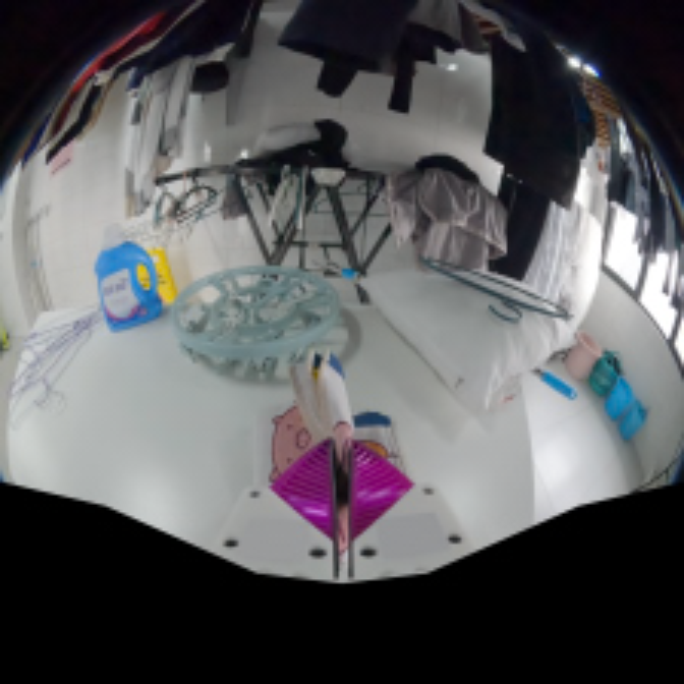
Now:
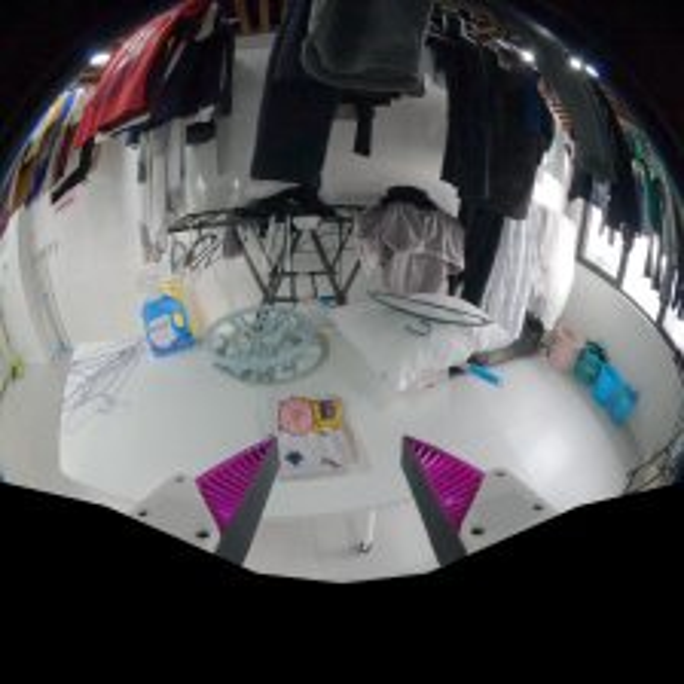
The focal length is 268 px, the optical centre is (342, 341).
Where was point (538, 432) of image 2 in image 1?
[557, 443]
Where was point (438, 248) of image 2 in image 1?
[480, 226]
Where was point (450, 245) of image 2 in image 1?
[493, 224]
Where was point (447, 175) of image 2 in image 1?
[490, 149]
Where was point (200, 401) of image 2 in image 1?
[153, 406]
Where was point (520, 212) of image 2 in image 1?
[567, 200]
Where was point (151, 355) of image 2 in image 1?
[106, 328]
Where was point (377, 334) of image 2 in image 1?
[446, 315]
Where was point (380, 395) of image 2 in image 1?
[445, 411]
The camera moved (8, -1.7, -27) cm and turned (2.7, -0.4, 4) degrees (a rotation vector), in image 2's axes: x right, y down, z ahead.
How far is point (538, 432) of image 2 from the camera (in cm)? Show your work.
In image 1: (557, 443)
Lens distortion: too large to triangulate
Depth by eye ≈ 148.0 cm
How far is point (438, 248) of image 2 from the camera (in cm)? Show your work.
In image 1: (480, 226)
Lens distortion: too large to triangulate
Depth by eye ≈ 124.3 cm
